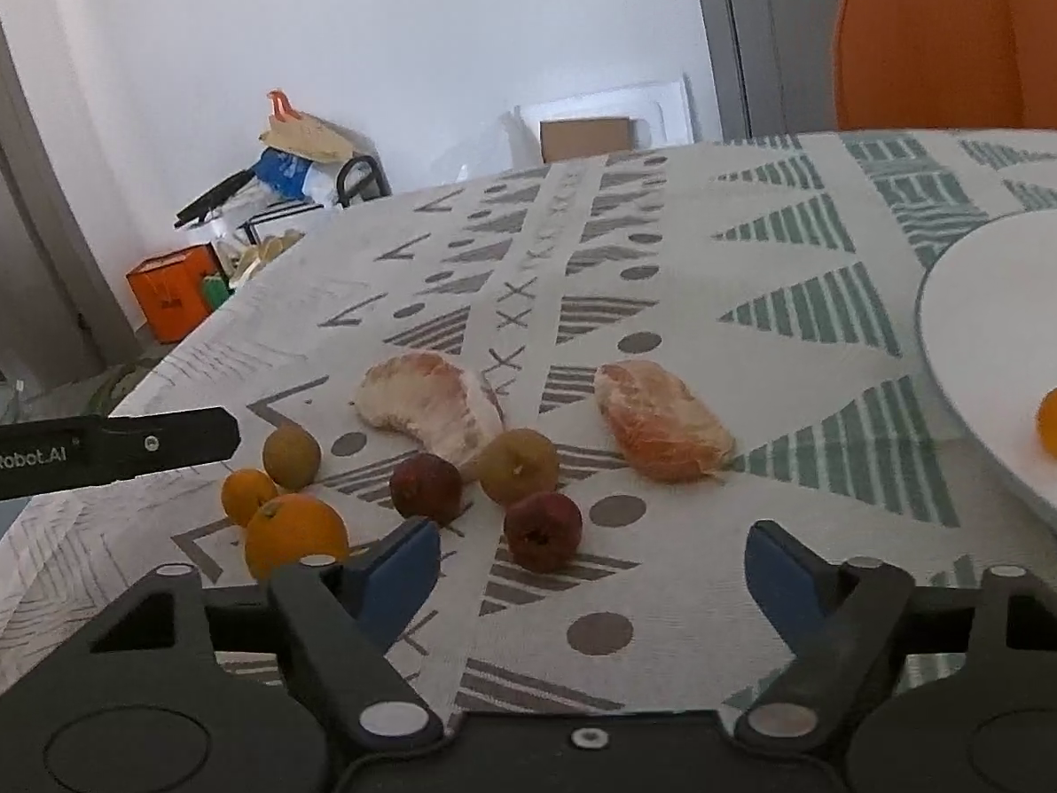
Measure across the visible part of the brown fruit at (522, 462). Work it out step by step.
True size: about 2.8 cm
Edge pixels: (478, 480), (556, 450)
Apparent size = sqrt((556 - 478)^2 + (480 - 450)^2) = 84 px
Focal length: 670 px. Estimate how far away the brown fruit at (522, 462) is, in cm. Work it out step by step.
Depth = focal length * true size / apparent size = 670 * 2.8 / 84 = 22.3 cm
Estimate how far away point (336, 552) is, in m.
0.206
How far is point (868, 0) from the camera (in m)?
0.572
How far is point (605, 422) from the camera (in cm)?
25.4
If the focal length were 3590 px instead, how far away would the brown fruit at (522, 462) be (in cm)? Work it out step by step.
Depth = focal length * true size / apparent size = 3590 * 2.8 / 84 = 119.7 cm
